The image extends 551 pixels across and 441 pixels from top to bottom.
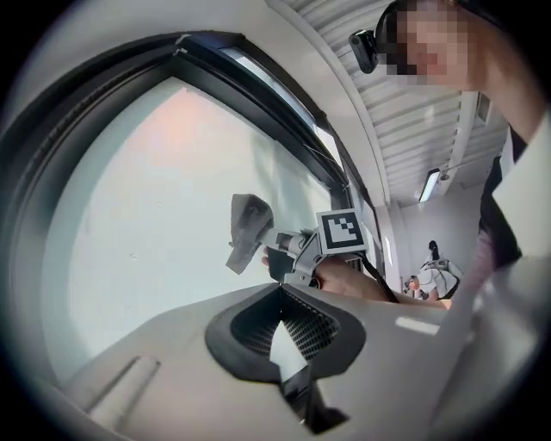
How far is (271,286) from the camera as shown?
0.097m

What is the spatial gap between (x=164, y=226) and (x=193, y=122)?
0.236m

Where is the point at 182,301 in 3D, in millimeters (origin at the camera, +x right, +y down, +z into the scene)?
(-141, 124, 151)

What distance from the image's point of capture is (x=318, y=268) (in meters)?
0.175

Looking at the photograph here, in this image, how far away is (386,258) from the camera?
218.5 cm

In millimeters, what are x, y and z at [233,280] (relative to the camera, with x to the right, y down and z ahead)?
(-79, 113, 219)

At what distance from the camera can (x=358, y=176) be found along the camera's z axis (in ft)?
5.887

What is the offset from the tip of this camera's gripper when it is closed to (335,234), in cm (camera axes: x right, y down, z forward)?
(7.5, -3.1, 6.5)

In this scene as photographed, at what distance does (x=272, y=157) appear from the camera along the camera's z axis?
1.282 ft

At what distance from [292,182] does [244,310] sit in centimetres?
42.0

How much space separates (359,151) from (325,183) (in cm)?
128.9

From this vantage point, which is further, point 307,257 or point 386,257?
point 386,257

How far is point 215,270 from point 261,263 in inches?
3.94

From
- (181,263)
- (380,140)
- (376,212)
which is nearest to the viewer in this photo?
(181,263)

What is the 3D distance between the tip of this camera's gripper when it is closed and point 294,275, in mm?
84

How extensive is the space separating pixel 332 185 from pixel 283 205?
1.373 ft

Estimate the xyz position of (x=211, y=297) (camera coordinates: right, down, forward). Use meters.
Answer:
(-0.109, 0.131, 0.183)

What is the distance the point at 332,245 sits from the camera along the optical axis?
16.8cm

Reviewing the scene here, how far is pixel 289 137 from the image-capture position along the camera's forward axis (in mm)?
400

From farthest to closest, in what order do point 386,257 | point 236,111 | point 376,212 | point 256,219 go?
point 376,212 → point 386,257 → point 236,111 → point 256,219

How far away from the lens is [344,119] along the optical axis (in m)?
1.034

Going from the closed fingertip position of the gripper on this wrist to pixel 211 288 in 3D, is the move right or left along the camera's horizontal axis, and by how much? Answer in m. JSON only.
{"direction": "left", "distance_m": 0.117}

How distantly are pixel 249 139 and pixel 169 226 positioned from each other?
0.305 meters

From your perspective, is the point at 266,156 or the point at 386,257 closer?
the point at 266,156

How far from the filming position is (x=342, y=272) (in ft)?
0.551

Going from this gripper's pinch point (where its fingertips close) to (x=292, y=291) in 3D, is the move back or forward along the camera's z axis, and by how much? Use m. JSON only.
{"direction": "back", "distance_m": 0.019}

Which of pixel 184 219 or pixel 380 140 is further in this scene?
pixel 380 140
